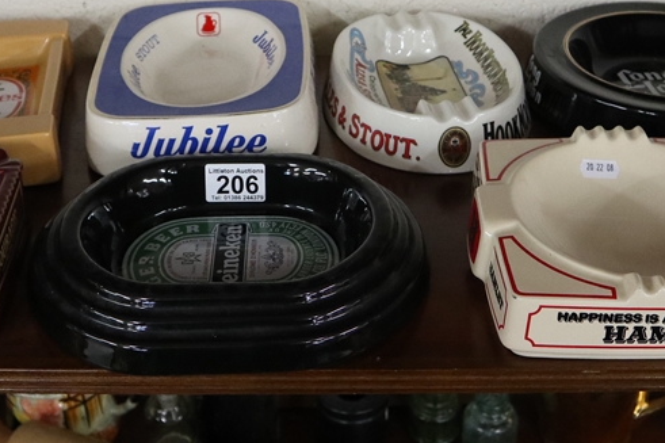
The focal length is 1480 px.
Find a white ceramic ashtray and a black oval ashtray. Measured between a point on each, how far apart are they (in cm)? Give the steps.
White ceramic ashtray: pixel (638, 248), depth ≈ 78.5 cm
Black oval ashtray: pixel (226, 266), depth ≈ 77.5 cm
Difference in the image plane ≈ 21.8 cm
Depth difference = 78.5 - 77.5 = 1.0 cm
Distance = sqrt(difference in the image plane^2 + depth difference^2) = sqrt(21.8^2 + 1.0^2) = 21.8 cm
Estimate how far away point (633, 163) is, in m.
0.813
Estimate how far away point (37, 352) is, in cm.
72.3
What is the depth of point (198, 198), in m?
0.819
